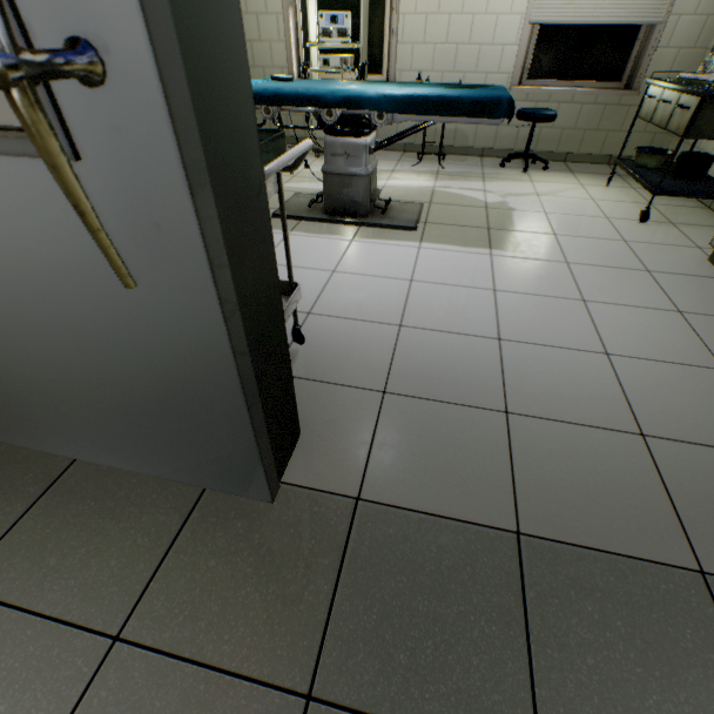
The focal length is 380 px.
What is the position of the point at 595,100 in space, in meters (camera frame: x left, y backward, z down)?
(-2.72, -4.28, -2.91)

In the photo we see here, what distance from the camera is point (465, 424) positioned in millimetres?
1462

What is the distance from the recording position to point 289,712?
0.83m

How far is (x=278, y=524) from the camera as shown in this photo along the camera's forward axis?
1154mm

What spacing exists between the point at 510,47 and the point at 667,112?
6.74ft

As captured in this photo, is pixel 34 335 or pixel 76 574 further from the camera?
pixel 76 574

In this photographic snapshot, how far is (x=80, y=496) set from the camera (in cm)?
122

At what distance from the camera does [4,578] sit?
3.39 feet

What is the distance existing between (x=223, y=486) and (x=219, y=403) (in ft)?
1.37

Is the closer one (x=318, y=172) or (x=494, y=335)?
(x=494, y=335)

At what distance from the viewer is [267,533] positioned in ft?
3.71

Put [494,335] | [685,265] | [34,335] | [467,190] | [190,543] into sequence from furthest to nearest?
[467,190]
[685,265]
[494,335]
[190,543]
[34,335]

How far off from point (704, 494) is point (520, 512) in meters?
0.64

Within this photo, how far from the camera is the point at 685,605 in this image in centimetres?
99

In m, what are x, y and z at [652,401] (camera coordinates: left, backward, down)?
(-1.24, -1.57, 0.18)

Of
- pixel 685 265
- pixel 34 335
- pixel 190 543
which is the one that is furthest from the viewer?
pixel 685 265

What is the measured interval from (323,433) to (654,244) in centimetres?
294

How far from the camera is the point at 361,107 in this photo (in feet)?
7.87

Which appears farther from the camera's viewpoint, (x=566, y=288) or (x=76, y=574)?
(x=566, y=288)

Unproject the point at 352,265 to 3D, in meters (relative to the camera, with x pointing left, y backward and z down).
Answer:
(0.03, -2.49, -0.60)

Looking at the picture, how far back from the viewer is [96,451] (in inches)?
49.1

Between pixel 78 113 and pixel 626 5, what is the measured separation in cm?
544

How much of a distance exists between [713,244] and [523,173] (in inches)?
90.0
